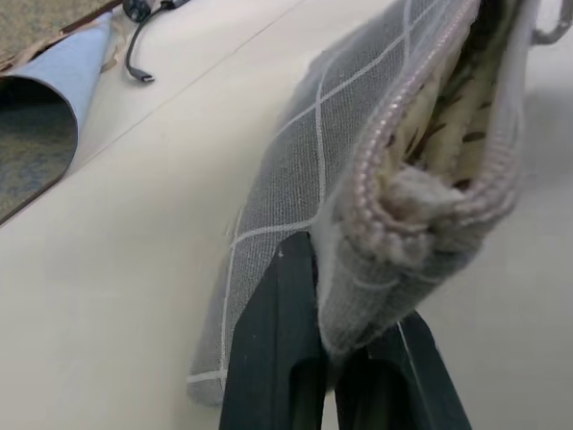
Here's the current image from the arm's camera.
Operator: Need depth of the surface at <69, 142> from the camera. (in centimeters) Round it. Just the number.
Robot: 26
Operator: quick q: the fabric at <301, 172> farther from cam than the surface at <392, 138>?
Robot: Yes
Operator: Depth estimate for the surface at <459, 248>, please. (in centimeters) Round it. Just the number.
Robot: 6
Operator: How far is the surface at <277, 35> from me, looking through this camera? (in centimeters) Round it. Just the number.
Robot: 33
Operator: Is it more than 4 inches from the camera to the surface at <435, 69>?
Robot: No
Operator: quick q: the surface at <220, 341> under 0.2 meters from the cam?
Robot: Yes
